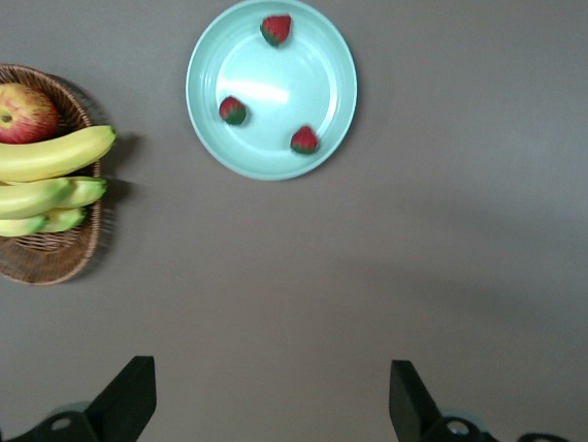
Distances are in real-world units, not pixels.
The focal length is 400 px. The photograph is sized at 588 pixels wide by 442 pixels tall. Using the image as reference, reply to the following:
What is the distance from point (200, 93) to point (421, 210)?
300mm

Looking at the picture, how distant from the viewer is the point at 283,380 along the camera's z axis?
0.561 meters

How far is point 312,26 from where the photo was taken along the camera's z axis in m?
0.451

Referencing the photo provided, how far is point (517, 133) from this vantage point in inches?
18.16

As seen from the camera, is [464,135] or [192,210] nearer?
[464,135]

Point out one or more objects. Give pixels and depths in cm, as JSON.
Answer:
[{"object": "basket", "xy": [36, 259], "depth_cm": 54.6}, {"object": "plate", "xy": [316, 40], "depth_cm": 45.7}]

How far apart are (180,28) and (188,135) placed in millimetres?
124

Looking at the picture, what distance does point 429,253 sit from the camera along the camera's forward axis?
19.75 inches

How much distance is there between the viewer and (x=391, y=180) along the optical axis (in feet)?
1.602

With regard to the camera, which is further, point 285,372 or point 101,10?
point 285,372

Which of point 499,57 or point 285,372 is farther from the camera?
point 285,372

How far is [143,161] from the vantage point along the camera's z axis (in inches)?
20.32

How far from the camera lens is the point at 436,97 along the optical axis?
463mm

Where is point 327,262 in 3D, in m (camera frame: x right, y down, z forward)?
(0.044, 0.054, 0.518)

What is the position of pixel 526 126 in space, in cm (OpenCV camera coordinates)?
(26.9, -10.9, 45.9)

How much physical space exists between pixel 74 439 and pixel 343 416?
20.97 inches

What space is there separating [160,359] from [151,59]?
40.7 centimetres

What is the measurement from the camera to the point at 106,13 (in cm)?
48.2
